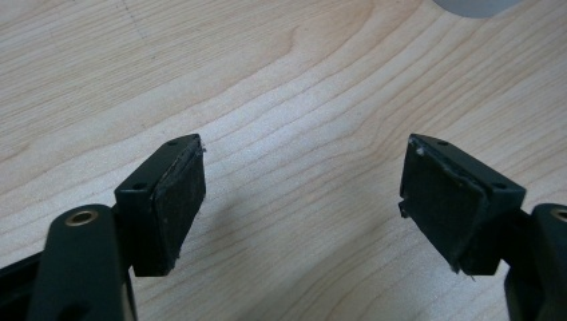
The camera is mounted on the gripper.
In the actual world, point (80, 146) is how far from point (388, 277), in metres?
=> 0.136
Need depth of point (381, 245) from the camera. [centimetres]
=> 10.8
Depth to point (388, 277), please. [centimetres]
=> 10.4
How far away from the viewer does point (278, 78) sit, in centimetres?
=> 14.0
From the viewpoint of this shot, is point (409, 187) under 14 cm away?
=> yep
